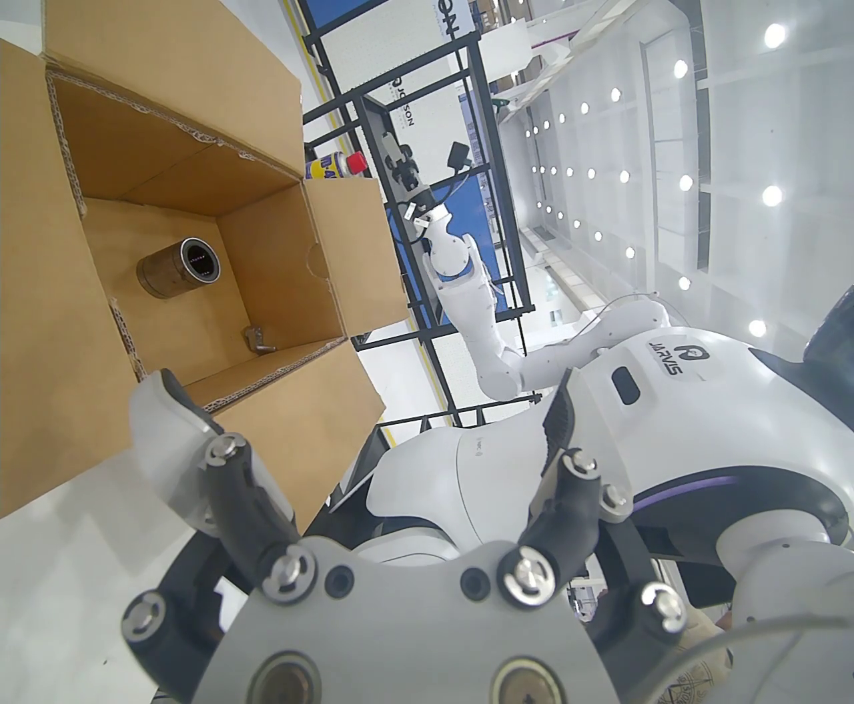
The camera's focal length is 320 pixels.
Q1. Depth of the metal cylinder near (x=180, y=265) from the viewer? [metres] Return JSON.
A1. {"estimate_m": 0.322}

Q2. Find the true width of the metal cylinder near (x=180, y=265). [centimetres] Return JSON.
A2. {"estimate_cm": 4.9}

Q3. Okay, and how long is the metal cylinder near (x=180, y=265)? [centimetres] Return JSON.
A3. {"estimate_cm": 8.6}

